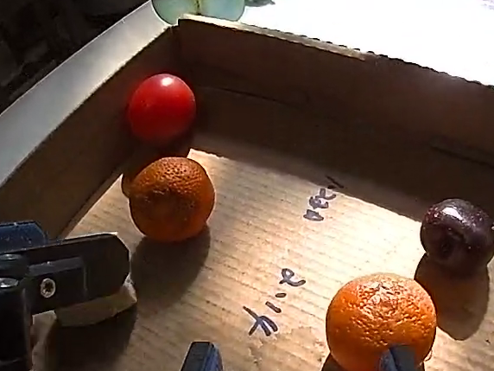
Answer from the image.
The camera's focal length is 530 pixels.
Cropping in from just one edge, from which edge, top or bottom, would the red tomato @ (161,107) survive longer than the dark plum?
bottom
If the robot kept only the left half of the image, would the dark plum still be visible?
no
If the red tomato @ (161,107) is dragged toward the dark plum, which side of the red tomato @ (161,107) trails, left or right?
left
